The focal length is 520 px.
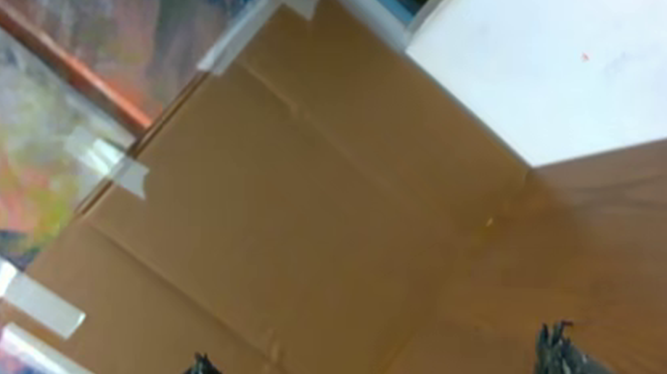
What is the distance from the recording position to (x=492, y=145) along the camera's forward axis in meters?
1.02

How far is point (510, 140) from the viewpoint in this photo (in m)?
1.00

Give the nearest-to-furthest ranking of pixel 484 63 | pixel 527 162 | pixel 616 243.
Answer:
pixel 616 243, pixel 484 63, pixel 527 162

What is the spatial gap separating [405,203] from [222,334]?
406 mm

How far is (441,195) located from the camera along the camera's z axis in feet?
3.26

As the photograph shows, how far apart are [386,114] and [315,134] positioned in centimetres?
14.0

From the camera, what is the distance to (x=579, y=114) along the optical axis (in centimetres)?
79.2

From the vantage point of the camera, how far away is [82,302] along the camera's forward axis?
877mm

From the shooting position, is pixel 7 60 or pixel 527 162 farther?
pixel 527 162

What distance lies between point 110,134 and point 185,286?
290 millimetres

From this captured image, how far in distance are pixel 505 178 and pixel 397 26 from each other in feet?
1.20

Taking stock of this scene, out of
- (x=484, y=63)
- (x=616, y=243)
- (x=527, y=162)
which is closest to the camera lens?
(x=616, y=243)

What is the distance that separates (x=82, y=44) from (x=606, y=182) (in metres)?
0.88

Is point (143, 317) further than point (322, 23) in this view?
No

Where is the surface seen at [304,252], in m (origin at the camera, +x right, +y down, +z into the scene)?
(-0.050, 0.119, 0.942)

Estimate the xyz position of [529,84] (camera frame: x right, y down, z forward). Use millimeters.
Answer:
(314, -164, 820)

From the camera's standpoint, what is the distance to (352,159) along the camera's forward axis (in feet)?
3.18

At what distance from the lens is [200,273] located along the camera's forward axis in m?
0.91

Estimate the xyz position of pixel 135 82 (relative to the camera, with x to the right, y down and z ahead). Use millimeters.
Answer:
(-338, -179, 924)

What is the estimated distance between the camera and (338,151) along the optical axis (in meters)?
0.97

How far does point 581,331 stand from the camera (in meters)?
0.57

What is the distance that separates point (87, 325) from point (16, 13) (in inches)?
20.94

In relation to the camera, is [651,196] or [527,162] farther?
[527,162]
